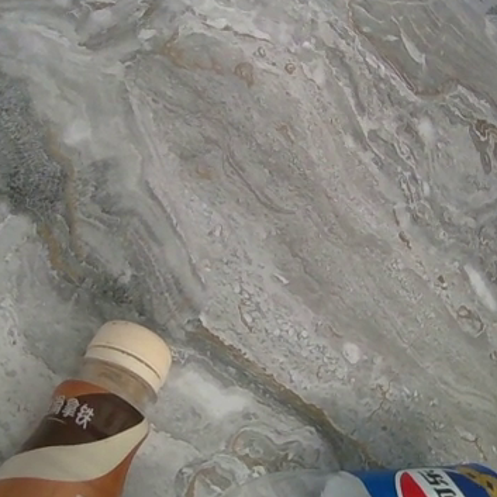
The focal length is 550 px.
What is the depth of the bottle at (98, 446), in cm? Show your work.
True span ≈ 3.3 cm
Opposite edges: (49, 410), (127, 468)
Span in the image = √((127 − 49)² + (468 − 410)²) = 97 px
Distance = focal length × true span ÷ span in the image = 550 × 3.3 ÷ 97 = 18.7 cm
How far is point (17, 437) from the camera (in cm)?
20.5
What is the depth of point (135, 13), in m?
0.308
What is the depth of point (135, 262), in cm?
25.3
